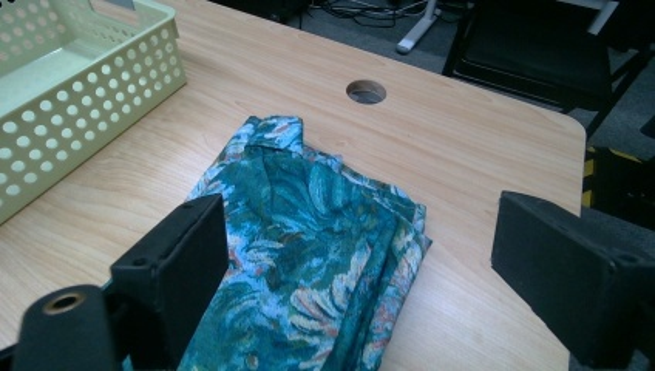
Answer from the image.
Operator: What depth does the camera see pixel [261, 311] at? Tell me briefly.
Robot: It's 0.235 meters away.
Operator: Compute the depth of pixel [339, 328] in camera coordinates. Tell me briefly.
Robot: I'd estimate 0.221 meters.
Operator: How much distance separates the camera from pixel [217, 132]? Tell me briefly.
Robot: Its depth is about 0.363 meters.
